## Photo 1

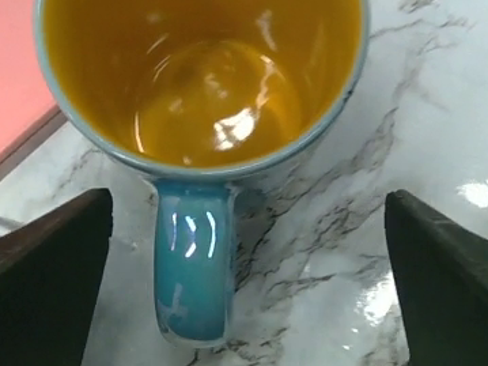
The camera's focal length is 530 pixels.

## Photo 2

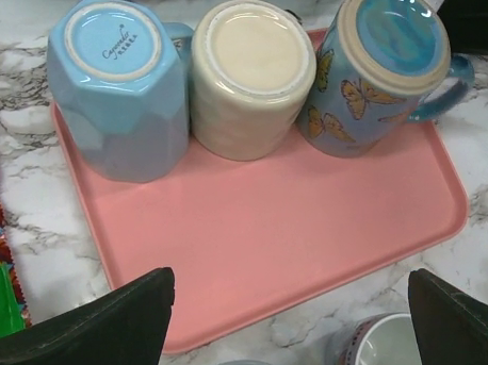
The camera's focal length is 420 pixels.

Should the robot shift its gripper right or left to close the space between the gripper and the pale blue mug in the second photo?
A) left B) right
A
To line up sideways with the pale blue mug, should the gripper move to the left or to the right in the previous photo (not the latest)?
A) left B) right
B
